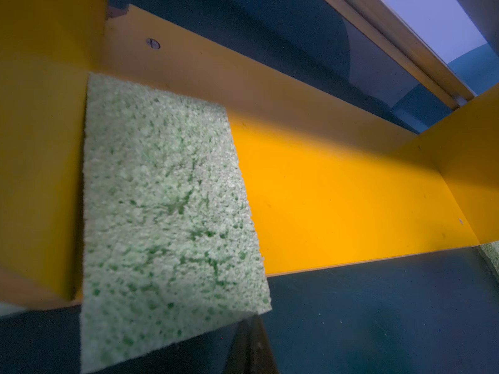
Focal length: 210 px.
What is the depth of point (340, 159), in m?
0.220
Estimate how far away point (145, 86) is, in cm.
10.5
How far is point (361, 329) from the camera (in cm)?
15.7
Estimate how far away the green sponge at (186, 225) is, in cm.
8.3
